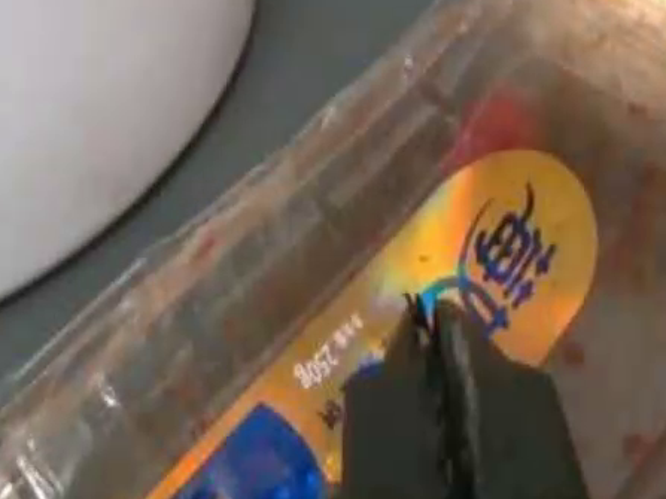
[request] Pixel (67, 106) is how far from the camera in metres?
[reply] roughly 0.178m
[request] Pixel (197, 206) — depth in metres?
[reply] roughly 0.190m
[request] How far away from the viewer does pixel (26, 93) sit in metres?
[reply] roughly 0.170m
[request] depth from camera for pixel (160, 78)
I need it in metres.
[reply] roughly 0.194m
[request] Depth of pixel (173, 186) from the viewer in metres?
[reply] roughly 0.197m
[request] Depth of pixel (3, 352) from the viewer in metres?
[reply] roughly 0.176m
